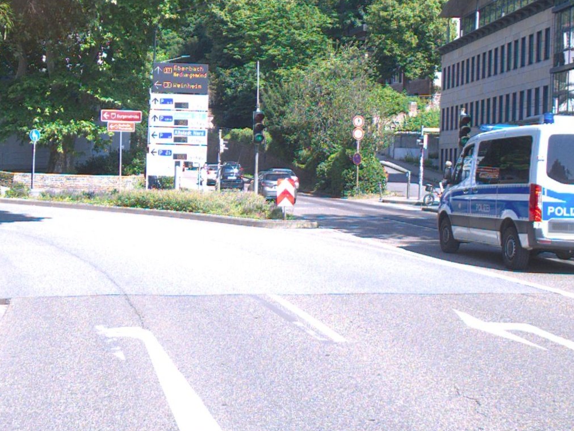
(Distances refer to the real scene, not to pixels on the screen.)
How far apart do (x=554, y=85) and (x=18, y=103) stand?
31.3 m

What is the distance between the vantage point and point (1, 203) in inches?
1379

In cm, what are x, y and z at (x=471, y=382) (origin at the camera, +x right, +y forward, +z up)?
(133, 691, -115)

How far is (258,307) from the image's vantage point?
1018 cm

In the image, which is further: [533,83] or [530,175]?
[533,83]

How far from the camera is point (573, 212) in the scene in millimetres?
14915

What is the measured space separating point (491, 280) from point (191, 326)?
235 inches

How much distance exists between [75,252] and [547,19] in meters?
46.1

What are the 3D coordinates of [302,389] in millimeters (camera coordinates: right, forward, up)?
(100, 6528, -1156)

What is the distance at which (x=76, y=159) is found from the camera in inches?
2331

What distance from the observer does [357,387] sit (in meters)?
6.63

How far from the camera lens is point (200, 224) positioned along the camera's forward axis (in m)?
25.9

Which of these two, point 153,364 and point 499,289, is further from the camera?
point 499,289

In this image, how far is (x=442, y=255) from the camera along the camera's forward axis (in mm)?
18072

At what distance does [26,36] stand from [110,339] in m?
16.4

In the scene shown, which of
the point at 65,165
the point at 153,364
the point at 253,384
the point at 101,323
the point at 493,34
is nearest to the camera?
the point at 253,384

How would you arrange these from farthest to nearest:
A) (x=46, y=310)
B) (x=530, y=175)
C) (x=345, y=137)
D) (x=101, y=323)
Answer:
1. (x=345, y=137)
2. (x=530, y=175)
3. (x=46, y=310)
4. (x=101, y=323)

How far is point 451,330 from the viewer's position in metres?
9.00

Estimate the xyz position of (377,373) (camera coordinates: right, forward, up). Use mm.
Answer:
(673, 7046, -1128)

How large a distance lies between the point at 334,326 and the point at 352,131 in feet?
133

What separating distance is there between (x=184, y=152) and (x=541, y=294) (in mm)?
22709

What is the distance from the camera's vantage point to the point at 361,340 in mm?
8415

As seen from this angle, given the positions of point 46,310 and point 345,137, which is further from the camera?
point 345,137
